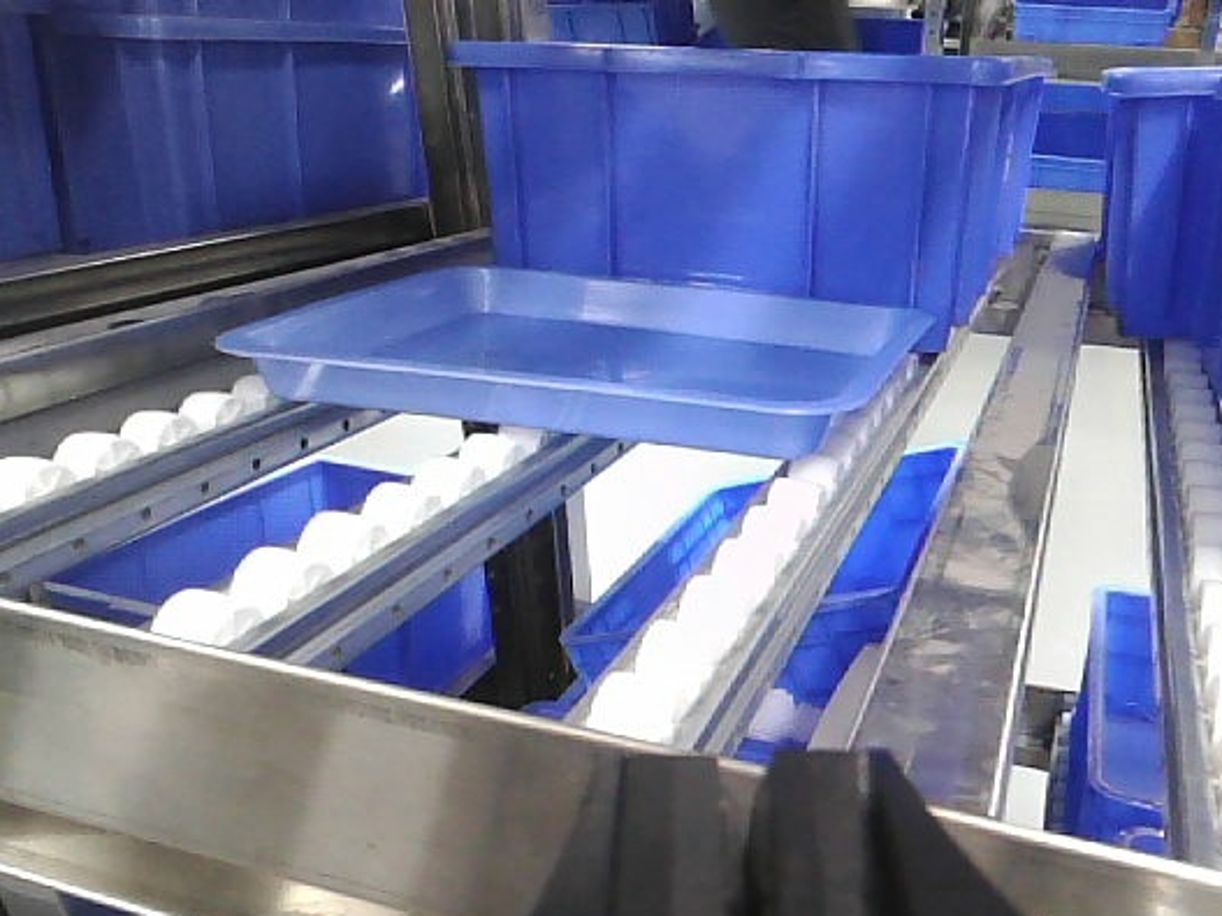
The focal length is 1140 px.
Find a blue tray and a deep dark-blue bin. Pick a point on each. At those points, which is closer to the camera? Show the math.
Blue tray: at (578, 353), depth ≈ 68.0 cm
Deep dark-blue bin: at (738, 175), depth ≈ 74.8 cm
Depths: 68.0 < 74.8
Answer: blue tray
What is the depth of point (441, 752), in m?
0.295
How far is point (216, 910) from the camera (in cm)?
33.7
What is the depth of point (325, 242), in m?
0.857
